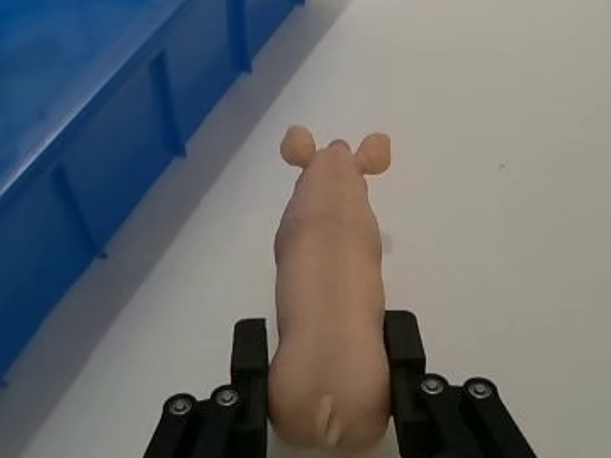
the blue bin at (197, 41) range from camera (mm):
210
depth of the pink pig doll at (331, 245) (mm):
170
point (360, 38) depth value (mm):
278
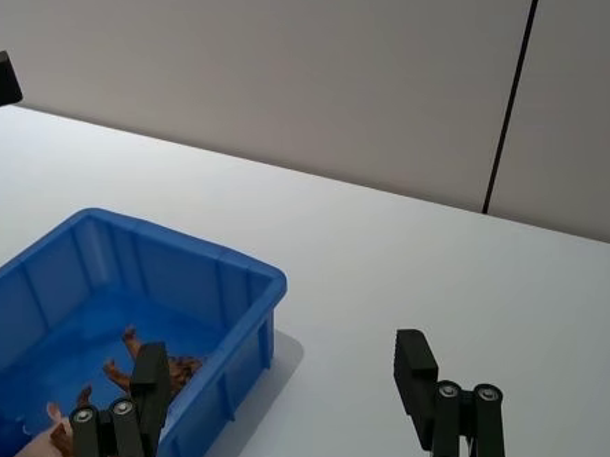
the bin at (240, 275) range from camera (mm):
358
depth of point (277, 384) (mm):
367
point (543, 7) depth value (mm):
417
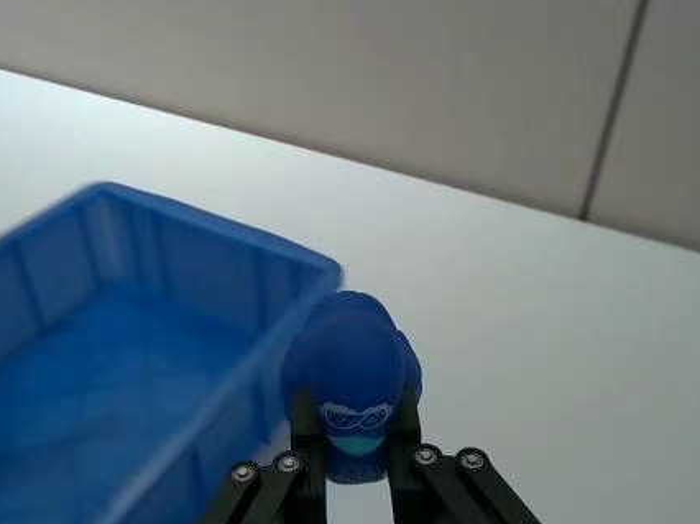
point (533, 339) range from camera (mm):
403
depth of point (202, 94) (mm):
622
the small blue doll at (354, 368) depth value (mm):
156
